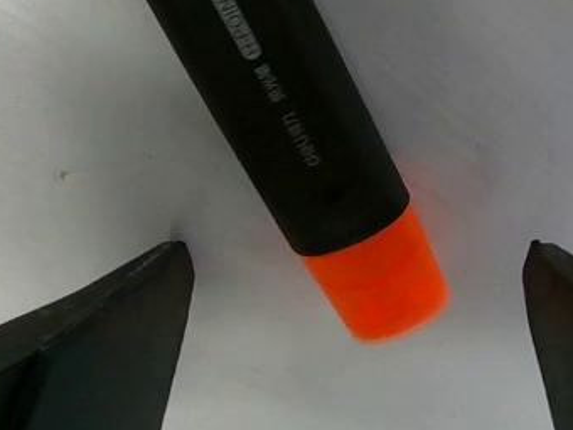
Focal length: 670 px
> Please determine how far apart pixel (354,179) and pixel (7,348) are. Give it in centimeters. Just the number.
6.7
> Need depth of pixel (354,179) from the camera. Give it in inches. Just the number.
5.1
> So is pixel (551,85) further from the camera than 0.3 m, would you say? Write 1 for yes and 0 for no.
0
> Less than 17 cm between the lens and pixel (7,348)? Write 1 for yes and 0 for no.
1
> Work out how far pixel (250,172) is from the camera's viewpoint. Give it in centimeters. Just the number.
13.0
